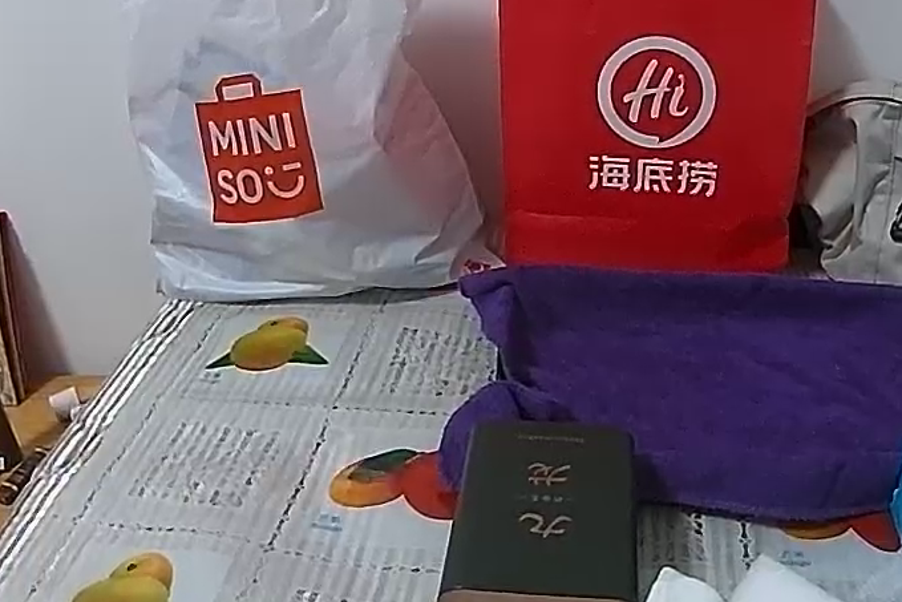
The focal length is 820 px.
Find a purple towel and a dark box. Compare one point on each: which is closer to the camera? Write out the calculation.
Purple towel: pixel (756, 395), depth ≈ 51.7 cm
Dark box: pixel (543, 554), depth ≈ 32.8 cm
Compare the depths: 32.8 < 51.7
Closer to the camera: dark box
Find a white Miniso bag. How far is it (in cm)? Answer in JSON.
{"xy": [278, 102], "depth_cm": 48.5}
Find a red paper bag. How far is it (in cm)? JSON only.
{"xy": [656, 102], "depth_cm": 56.0}
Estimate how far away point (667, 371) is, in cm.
53.7
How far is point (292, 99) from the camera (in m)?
0.484
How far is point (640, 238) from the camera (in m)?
0.626
